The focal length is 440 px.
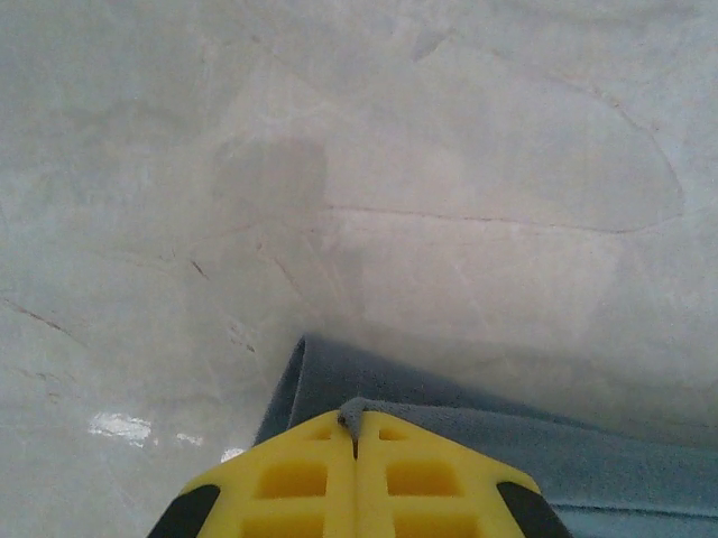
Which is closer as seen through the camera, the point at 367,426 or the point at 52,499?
the point at 367,426

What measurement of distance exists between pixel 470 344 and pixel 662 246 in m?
0.074

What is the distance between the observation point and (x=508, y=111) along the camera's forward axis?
128 millimetres

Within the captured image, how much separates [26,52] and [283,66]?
0.201 feet

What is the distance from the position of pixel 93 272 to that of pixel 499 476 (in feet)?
0.358

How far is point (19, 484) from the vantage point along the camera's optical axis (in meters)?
0.124

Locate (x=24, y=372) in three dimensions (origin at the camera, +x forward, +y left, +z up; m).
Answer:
(0.119, 0.089, -0.028)

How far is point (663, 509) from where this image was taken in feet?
0.499

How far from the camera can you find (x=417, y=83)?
4.82 inches

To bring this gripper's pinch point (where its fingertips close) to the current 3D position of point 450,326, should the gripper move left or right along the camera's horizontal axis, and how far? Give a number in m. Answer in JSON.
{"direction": "right", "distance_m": 0.030}

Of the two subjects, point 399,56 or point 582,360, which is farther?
point 582,360

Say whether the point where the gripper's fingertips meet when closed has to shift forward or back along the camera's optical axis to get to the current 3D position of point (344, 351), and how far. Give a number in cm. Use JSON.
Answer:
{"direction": "forward", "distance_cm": 4.1}

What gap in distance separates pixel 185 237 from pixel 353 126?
0.181 feet

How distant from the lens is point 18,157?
0.109m

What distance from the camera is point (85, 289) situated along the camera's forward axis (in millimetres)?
117

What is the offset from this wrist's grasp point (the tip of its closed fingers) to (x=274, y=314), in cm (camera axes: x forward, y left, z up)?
(3.5, 2.3, 2.2)

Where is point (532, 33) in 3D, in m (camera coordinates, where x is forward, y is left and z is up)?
(0.125, -0.052, 0.068)

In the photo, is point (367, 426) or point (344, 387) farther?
point (344, 387)

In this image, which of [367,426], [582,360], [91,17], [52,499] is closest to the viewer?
[367,426]

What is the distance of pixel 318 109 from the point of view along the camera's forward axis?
0.119 meters

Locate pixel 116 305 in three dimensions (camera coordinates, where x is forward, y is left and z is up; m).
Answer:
(0.120, 0.065, -0.010)

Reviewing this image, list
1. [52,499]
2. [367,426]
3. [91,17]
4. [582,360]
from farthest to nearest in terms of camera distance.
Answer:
[582,360], [52,499], [91,17], [367,426]

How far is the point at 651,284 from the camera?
148 millimetres

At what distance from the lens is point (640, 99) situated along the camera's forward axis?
0.135 meters

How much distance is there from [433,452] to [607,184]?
4.35 inches

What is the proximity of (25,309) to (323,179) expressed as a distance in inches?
3.42

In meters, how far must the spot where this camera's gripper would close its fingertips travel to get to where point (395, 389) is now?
0.047
